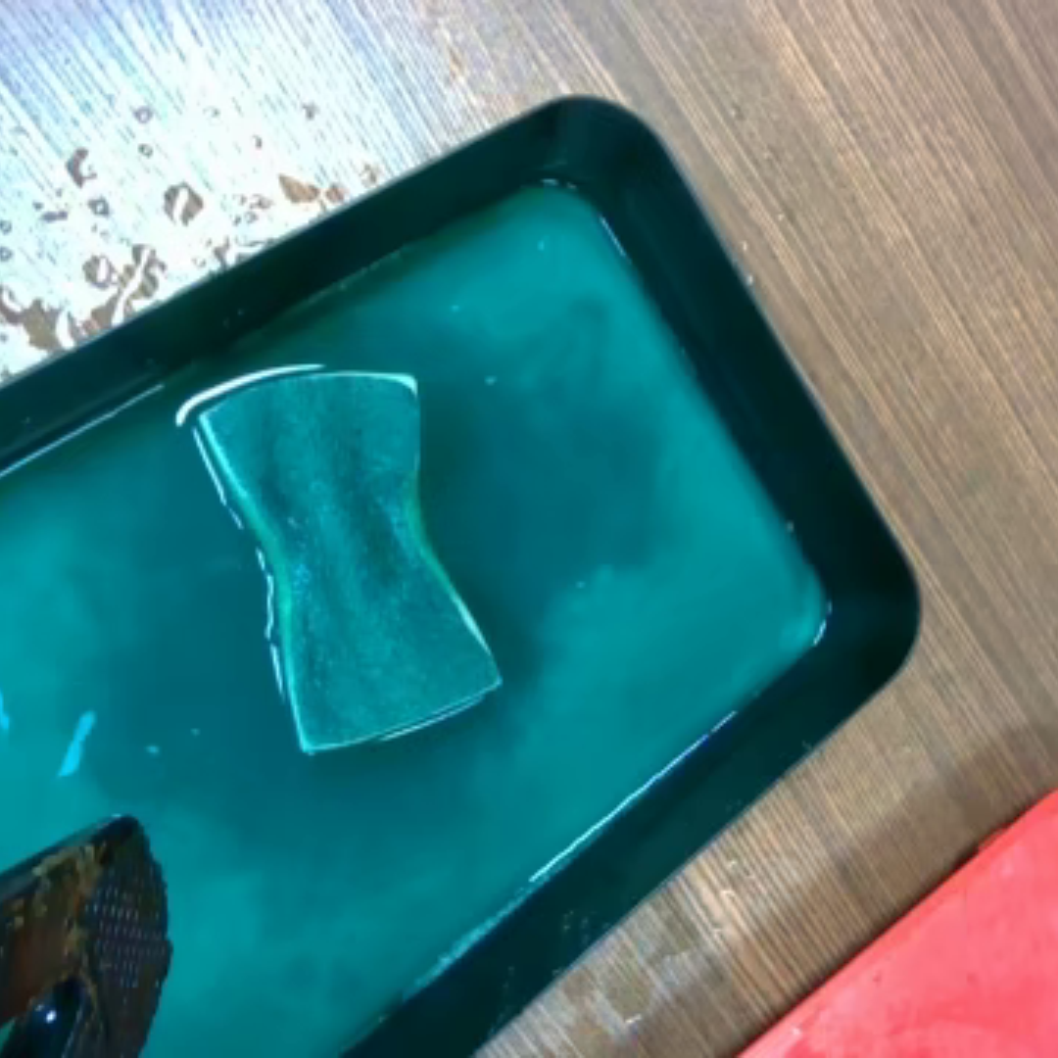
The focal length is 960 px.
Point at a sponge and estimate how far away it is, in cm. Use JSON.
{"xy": [307, 436], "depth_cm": 23.2}
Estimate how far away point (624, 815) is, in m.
0.284
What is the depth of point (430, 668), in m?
0.237
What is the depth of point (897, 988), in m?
0.318
